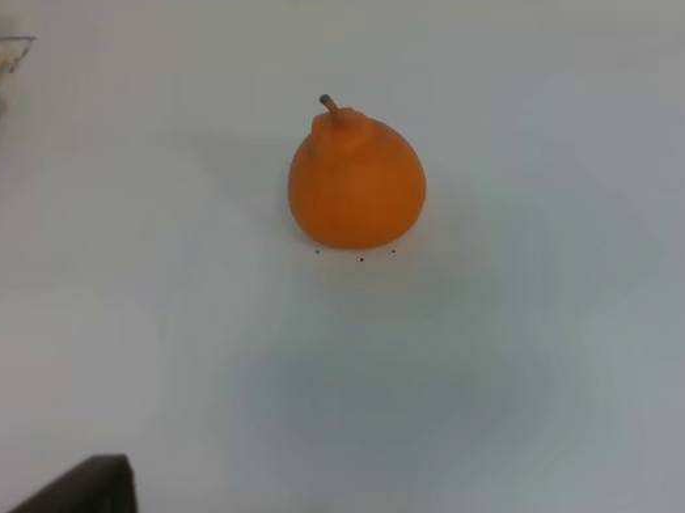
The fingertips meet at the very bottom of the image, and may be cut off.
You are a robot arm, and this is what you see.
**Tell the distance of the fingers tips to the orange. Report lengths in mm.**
approx. 351mm

